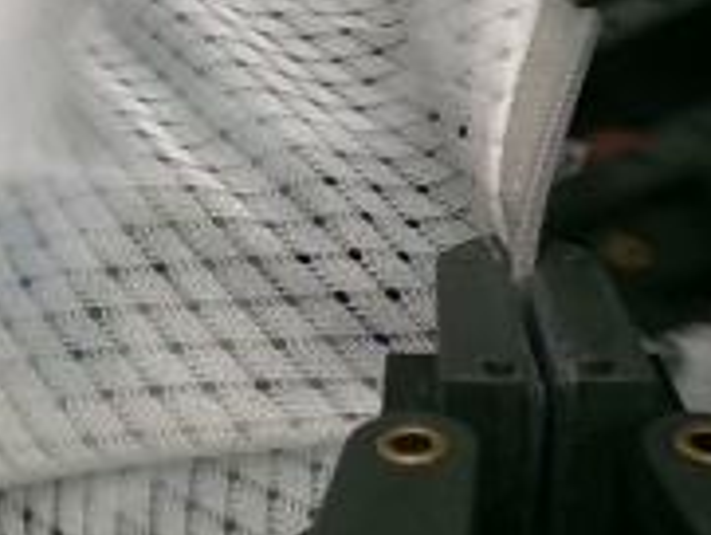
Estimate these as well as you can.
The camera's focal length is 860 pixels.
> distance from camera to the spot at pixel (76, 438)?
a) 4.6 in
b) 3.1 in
a
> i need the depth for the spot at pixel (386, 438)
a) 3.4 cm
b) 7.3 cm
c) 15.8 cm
b
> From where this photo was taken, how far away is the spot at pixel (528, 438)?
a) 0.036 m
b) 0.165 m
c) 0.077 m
c
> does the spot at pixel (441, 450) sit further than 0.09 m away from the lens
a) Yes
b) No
b
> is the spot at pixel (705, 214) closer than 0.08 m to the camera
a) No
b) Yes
a
